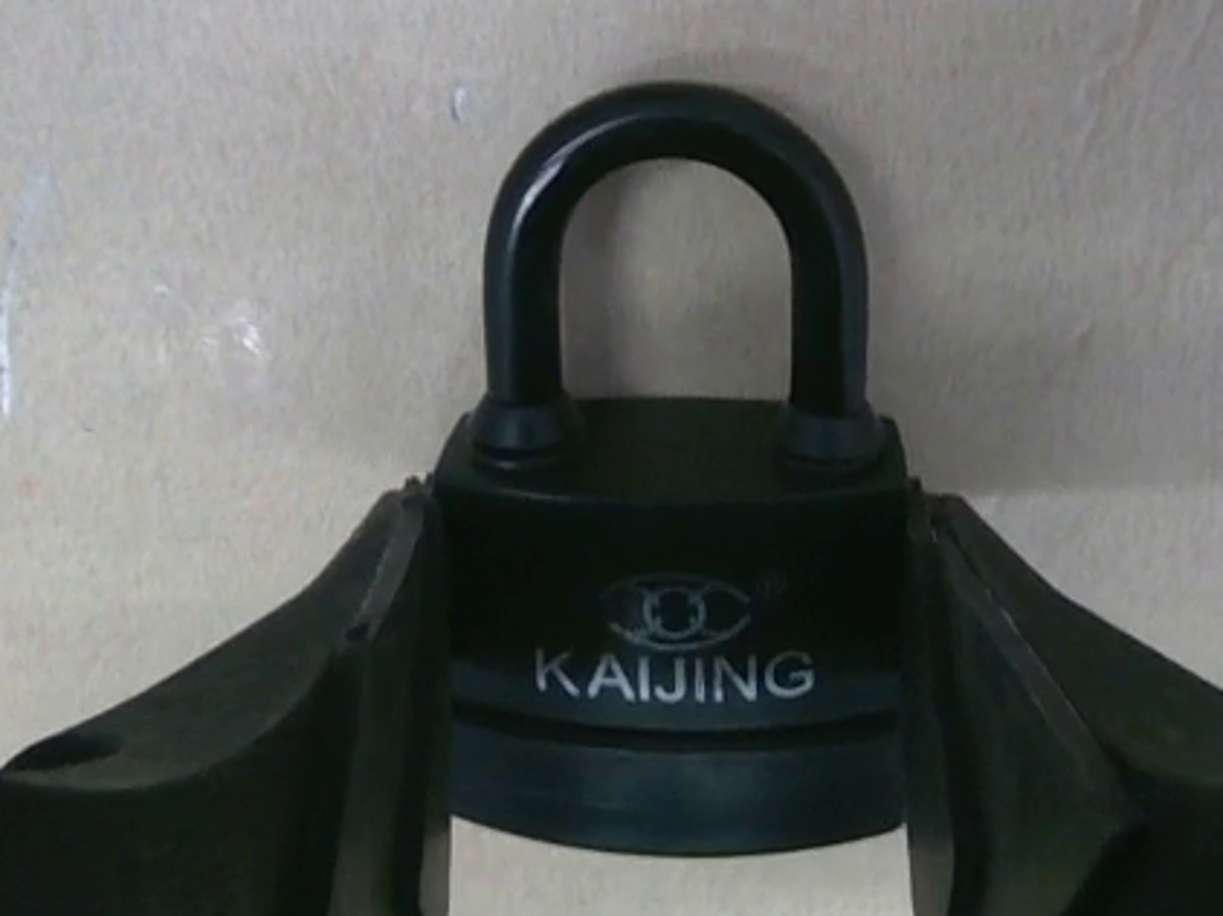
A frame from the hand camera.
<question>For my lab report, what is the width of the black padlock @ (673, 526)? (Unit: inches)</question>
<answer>Somewhere near 2.0 in.</answer>
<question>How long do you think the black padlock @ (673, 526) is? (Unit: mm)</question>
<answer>around 79 mm</answer>
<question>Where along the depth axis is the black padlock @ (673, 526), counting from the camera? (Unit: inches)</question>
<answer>Roughly 5.0 in.</answer>
